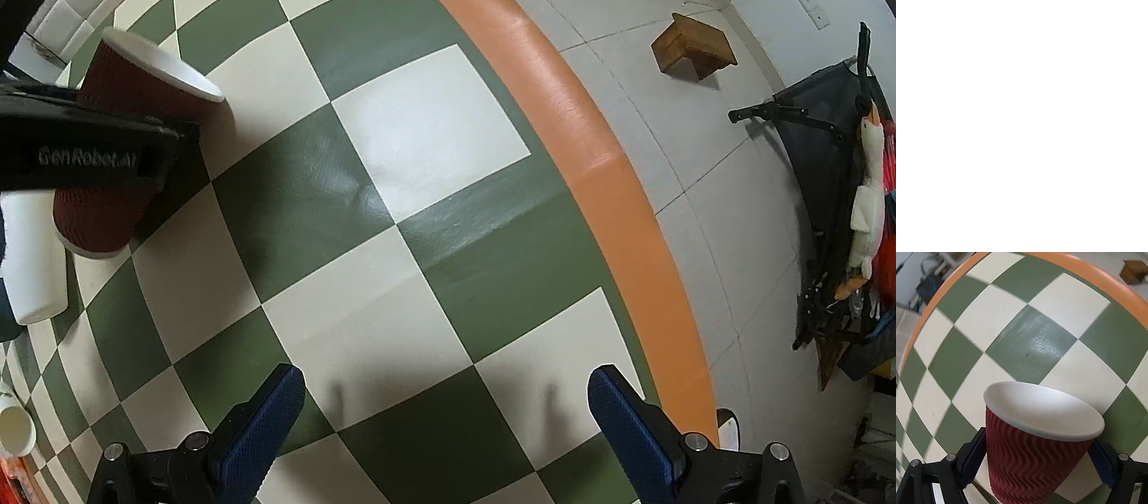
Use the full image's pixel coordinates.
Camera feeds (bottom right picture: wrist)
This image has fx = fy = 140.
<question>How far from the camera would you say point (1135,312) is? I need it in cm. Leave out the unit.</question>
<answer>11.7</answer>
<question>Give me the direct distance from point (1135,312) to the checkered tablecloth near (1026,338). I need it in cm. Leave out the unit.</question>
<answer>14.4</answer>
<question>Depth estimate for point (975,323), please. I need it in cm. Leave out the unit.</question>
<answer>16.0</answer>
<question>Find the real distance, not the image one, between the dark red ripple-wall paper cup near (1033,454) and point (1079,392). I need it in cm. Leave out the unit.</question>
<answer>8.9</answer>
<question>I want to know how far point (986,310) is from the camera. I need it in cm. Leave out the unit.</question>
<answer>15.8</answer>
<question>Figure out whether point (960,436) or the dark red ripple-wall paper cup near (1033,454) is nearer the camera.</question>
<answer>dark red ripple-wall paper cup near (1033,454)</answer>
